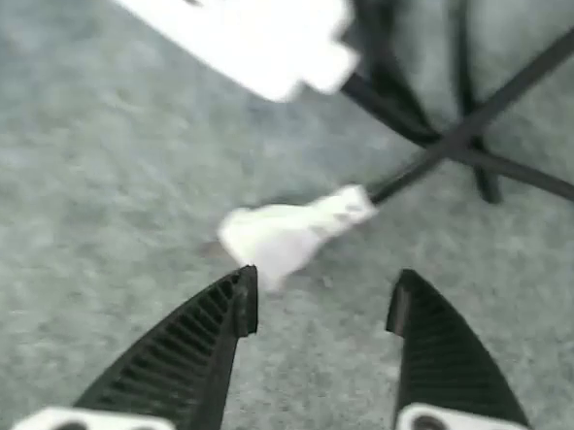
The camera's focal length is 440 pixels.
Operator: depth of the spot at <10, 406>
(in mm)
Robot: 158 mm.
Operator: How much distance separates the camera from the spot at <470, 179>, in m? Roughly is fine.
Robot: 0.13 m.
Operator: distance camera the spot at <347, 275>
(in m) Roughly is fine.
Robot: 0.14 m.
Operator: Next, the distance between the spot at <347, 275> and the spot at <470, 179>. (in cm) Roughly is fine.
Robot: 5 cm.
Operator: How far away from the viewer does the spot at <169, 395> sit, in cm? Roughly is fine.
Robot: 8 cm.
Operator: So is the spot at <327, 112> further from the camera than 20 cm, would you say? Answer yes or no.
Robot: No.
